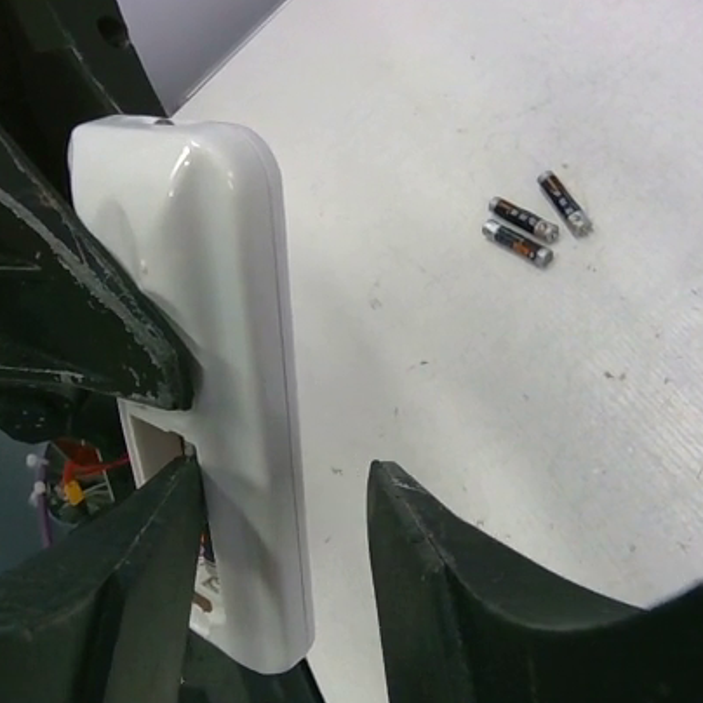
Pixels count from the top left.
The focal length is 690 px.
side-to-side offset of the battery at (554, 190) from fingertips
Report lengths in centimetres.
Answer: right 14.2
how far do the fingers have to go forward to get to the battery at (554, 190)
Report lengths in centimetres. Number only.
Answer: 23.9
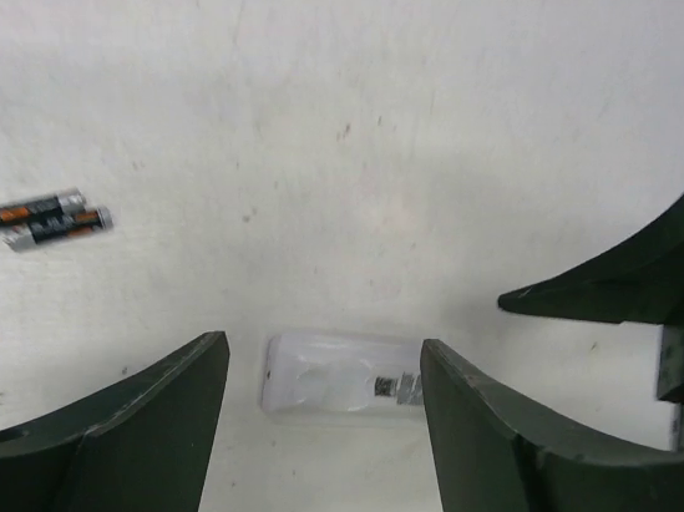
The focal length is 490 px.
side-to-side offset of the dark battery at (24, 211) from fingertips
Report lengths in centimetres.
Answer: left 13.2
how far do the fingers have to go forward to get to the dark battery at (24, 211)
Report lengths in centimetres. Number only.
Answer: 7.5
